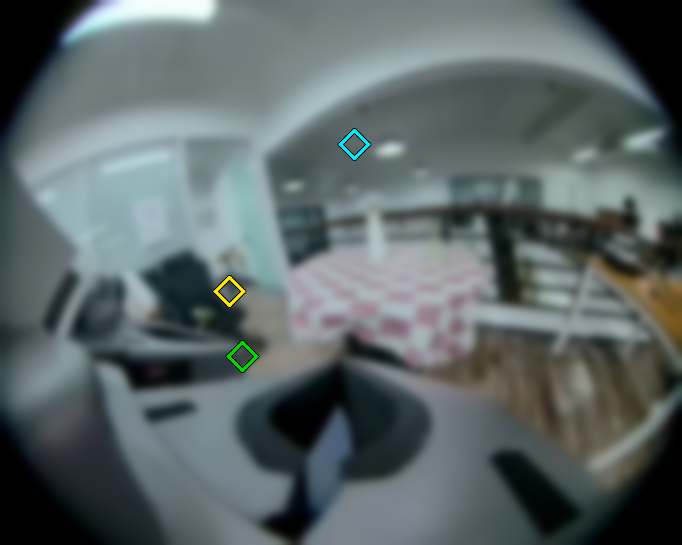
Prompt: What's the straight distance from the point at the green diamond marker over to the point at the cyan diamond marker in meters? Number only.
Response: 5.24

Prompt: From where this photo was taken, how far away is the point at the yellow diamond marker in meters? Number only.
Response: 1.28

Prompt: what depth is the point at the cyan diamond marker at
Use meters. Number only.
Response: 3.70

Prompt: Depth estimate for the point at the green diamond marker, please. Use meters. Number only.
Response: 0.13

